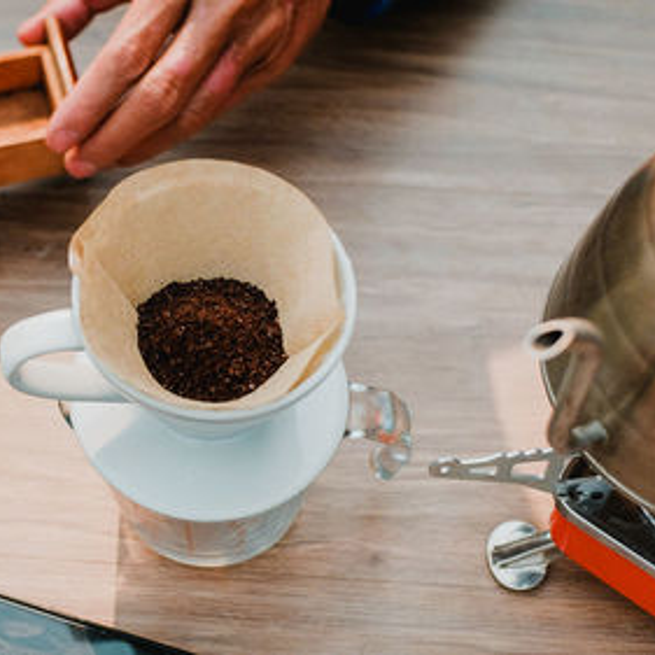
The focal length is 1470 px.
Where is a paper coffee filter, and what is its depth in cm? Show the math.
Position in the image: (206, 248)
Opposite edges: (71, 255), (334, 273)
Apparent size = sqrt((334 - 71)^2 + (273 - 255)^2) = 264 px
Real size: about 11.3 cm
Depth = focal length * real size / apparent size = 1470 * 11.3 / 264 = 62.9 cm
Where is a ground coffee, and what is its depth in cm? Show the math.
Position in the image: (210, 339)
Opposite edges: (138, 332), (283, 346)
Apparent size = sqrt((283 - 138)^2 + (346 - 332)^2) = 146 px
Real size: about 6.3 cm
Depth = focal length * real size / apparent size = 1470 * 6.3 / 146 = 63.4 cm
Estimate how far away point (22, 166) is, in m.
0.791
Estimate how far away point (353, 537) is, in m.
0.739
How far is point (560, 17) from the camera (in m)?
0.891
